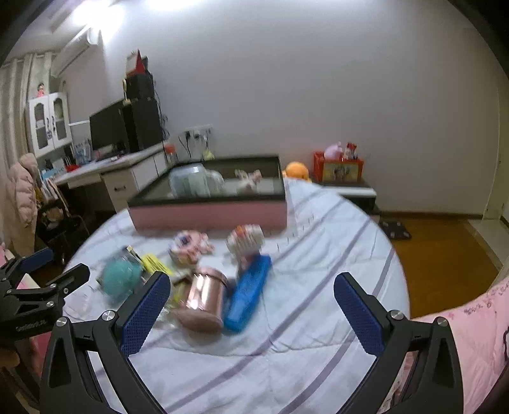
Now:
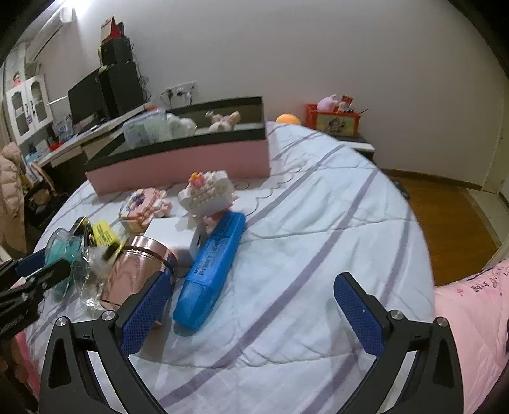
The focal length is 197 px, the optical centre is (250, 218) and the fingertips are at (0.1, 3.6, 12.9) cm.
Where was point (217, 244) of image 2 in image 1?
[252, 275]
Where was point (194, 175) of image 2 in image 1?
[239, 227]
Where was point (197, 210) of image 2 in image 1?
[240, 253]
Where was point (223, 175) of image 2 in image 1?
[258, 229]
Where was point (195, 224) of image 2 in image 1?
[237, 262]
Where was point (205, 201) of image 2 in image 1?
[246, 247]
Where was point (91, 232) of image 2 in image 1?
[141, 260]
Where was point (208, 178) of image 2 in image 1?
[248, 231]
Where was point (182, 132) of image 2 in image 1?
[214, 185]
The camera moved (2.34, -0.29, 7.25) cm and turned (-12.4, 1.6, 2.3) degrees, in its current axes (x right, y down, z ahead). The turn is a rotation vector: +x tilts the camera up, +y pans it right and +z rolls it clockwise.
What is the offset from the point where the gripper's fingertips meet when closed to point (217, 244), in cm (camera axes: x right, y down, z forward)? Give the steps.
Same point in image 1: (252, 275)
Lens distortion: small
Without the rotation = (252, 275) rotated by (12.4, -1.6, -2.3) degrees = (248, 231)
Shift in x = 248 - 217 = 31 px
Pixels from centre = 248 - 250 = -2 px
Depth = (focal length * move right - pixels from centre * move ahead) / shift = (197 * 2.34 - (-2) * 7.25) / 31 = (460.98 - (-14.5)) / 31 = 475.48 / 31 = 15.3 cm
Right of the camera = (x - centre x) * depth / focal length = (217 - 250) * 15.3 / 197 = -2.6 cm
Down from the camera = (y - centre y) * depth / focal length = (244 - 218) * 15.3 / 197 = 2.0 cm
From the fingertips = (right, down, depth) - fingertips = (-2.6, 2.0, 15.3) - (0.1, 3.6, 12.9) = (-2.7, -1.6, 2.4) cm
Between the fingers? no
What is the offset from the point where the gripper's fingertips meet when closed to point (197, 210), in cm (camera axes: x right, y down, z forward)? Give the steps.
Same point in image 1: (240, 253)
Lens distortion: small
Without the rotation = (240, 253) rotated by (12.4, -1.6, -2.3) degrees = (235, 211)
Shift in x = 235 - 197 = 38 px
Pixels from centre = 235 - 250 = -15 px
Depth = (focal length * move right - pixels from centre * move ahead) / shift = (197 * 2.34 - (-15) * 7.25) / 38 = (460.98 - (-108.75)) / 38 = 569.73 / 38 = 15.0 cm
Right of the camera = (x - centre x) * depth / focal length = (197 - 250) * 15.0 / 197 = -4.0 cm
Down from the camera = (y - centre y) * depth / focal length = (210 - 218) * 15.0 / 197 = -0.6 cm
From the fingertips = (right, down, depth) - fingertips = (-4.0, -0.6, 15.0) - (0.1, 3.6, 12.9) = (-4.1, -4.2, 2.1) cm
Between the fingers? no
